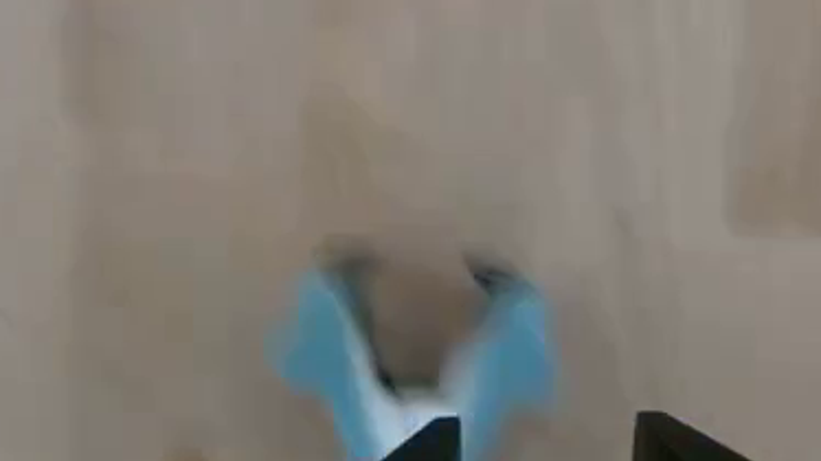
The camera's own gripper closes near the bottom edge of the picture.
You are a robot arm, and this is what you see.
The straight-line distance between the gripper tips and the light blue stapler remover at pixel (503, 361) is 0.04 meters.
